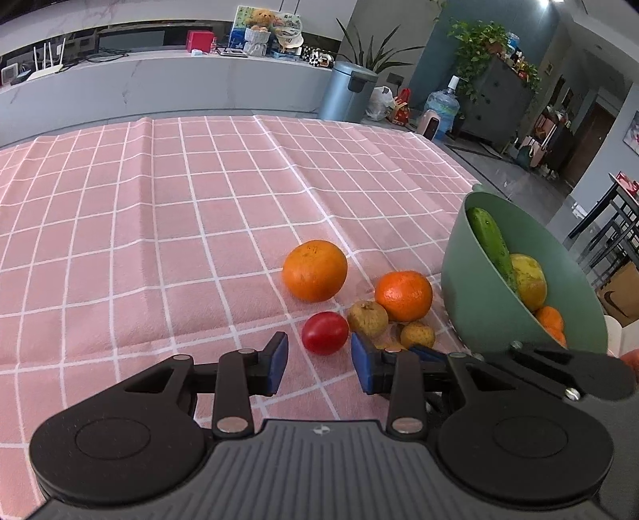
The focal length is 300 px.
Q1. Moving the cucumber toward the red tomato located at (324,333): is that a move to the left or to the right in this view?
A1. Left.

Q2. To put the pink checked cloth located at (159,239) where the cucumber is, should it go right or left in the photo?
A2. Right.

Q3. The pink checked cloth located at (159,239) is the target. Which way does the grey bin located at (347,92) have to move in the image to reach it, right or left?
A3. Left.

Q4. Looking from the red tomato located at (324,333) in the image, is the cucumber up or down?
A4. Up.

Q5. Taking the grey bin located at (347,92) as the starting point, is the cucumber up or down in the frame?
A5. Down.

